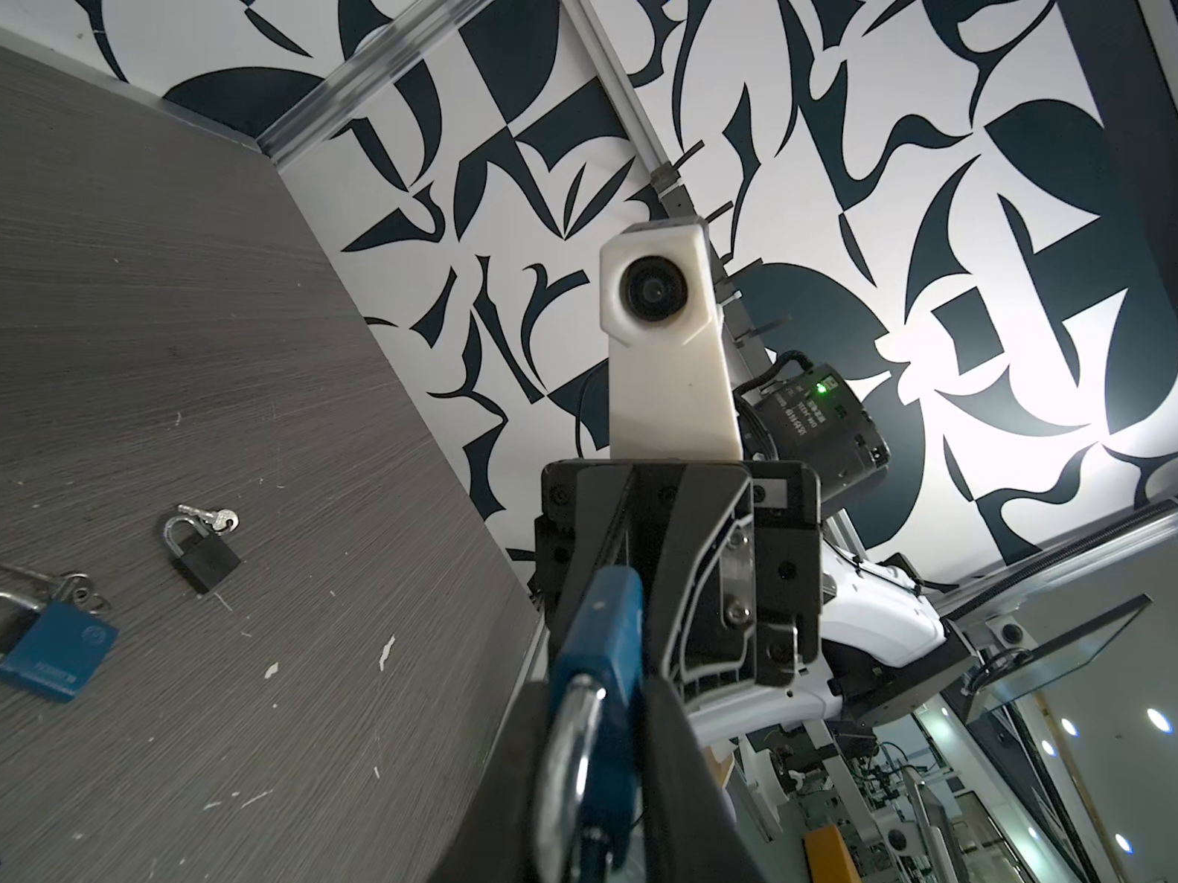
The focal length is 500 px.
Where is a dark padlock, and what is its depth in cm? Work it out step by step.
Location: (209, 559)
Edges: (169, 519), (223, 579)
Span in pixels = √((223 − 169)² + (579 − 519)²) = 81 px
Real span ≈ 5.3 cm
Distance from the camera = focal length × real span / span in pixels = 500 × 5.3 / 81 = 32.7 cm
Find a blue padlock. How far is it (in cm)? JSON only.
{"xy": [50, 664], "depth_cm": 24.7}
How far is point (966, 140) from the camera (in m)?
0.623
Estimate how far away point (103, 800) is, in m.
0.252
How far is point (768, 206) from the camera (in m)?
0.666
